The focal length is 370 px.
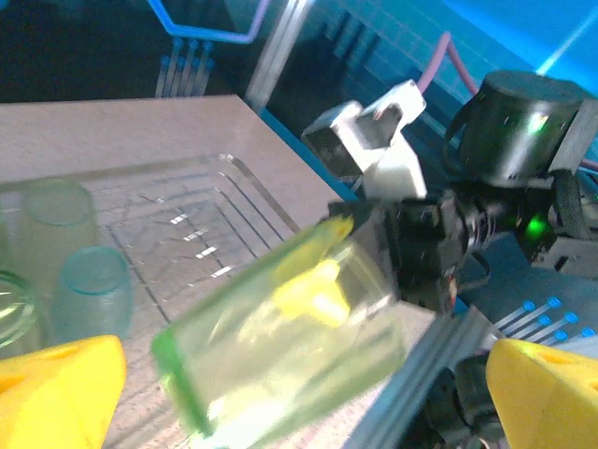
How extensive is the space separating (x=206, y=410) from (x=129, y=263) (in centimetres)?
39.7

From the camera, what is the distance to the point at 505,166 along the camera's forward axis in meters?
0.229

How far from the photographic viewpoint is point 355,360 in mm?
157

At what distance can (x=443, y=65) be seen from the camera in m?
0.680

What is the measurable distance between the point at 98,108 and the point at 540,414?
0.761 m

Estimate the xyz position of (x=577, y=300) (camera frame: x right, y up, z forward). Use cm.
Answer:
(49.9, -13.7, 64.3)

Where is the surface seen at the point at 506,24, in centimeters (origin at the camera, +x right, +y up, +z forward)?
(34.7, 33.2, 60.0)

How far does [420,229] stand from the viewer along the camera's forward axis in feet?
0.700

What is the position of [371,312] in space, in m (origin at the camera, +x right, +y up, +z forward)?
(0.032, -0.039, 0.160)

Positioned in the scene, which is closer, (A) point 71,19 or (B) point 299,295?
(B) point 299,295

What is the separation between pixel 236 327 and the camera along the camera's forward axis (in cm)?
14.5

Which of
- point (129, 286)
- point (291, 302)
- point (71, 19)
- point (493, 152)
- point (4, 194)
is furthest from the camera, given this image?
point (71, 19)

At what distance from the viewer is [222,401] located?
137mm

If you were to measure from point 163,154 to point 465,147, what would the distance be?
55.1 cm

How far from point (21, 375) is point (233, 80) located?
907mm

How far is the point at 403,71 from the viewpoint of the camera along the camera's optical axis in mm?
727

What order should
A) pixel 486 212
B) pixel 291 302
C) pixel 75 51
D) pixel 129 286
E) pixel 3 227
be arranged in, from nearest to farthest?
pixel 291 302, pixel 486 212, pixel 3 227, pixel 129 286, pixel 75 51

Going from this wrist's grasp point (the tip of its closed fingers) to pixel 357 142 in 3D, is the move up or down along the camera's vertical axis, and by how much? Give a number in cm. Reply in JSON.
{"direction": "up", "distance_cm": 8.3}

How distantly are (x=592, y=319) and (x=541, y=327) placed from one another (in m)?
0.084

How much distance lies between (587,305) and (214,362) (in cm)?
74.0

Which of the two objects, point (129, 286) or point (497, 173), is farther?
point (129, 286)

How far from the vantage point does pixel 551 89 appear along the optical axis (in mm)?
223

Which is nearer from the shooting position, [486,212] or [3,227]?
[486,212]

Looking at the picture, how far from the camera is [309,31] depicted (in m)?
0.832

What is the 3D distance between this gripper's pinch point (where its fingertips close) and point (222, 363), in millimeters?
60

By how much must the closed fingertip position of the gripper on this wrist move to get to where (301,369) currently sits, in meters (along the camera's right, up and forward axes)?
(0.000, -0.025, 0.055)

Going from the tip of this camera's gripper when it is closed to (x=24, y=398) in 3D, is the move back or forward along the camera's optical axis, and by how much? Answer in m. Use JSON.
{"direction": "back", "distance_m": 0.030}
